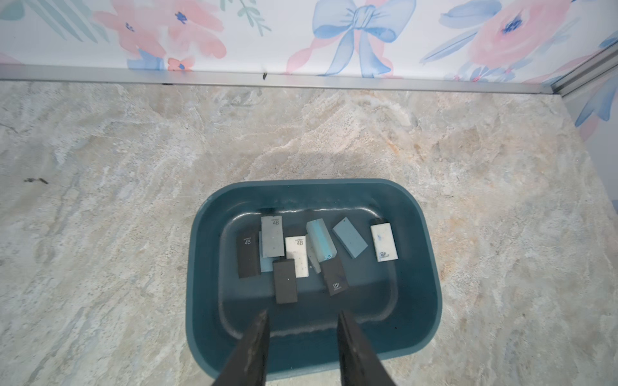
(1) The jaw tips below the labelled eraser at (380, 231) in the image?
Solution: yes
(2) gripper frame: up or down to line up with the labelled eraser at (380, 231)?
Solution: down
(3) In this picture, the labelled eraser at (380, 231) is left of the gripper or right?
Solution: right
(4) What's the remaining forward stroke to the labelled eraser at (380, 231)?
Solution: 17.2 centimetres
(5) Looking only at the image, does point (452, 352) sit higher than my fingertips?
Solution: no
